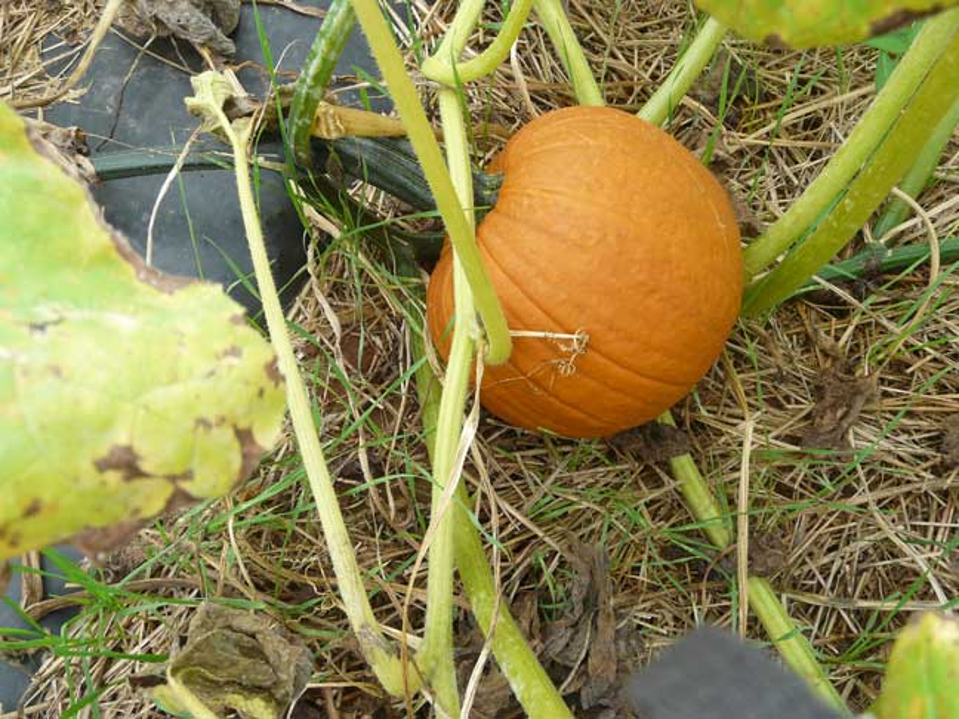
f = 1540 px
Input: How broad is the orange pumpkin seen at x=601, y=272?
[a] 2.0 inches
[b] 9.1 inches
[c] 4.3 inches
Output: [b] 9.1 inches
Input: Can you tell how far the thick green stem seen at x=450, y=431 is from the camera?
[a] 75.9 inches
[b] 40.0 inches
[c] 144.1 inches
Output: [b] 40.0 inches
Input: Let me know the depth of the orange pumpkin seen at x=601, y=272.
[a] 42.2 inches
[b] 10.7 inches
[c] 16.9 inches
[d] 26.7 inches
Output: [a] 42.2 inches
